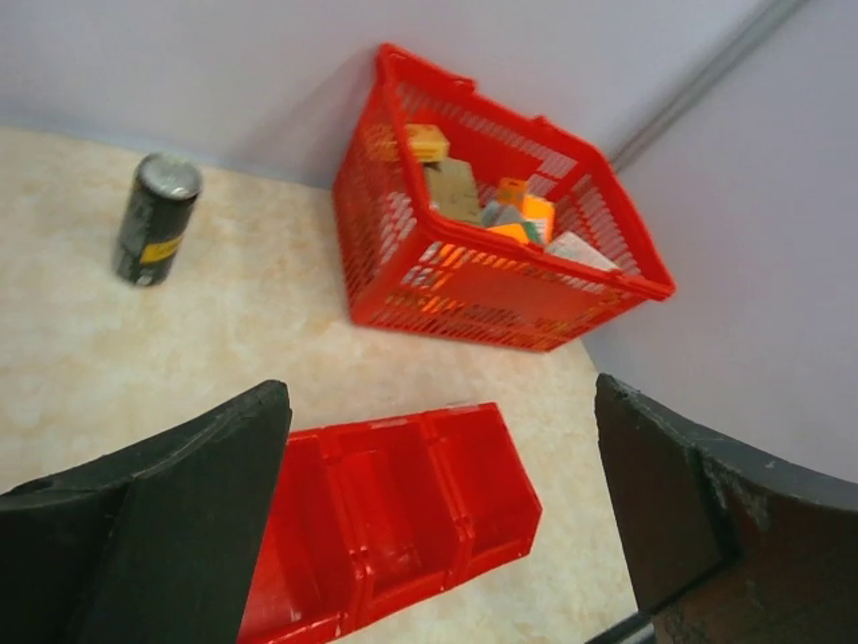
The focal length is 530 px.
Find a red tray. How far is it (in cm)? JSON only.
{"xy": [400, 509], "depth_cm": 59.1}
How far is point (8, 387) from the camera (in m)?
0.448
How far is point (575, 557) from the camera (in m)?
0.702
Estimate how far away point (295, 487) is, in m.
0.524
